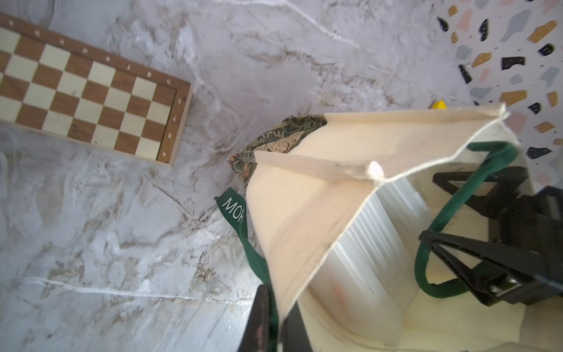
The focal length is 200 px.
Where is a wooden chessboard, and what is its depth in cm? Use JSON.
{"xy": [77, 93], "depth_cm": 25.0}
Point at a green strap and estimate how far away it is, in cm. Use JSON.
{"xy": [503, 153], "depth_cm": 17.5}
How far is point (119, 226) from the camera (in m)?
0.28
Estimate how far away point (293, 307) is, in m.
0.08
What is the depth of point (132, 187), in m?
0.29
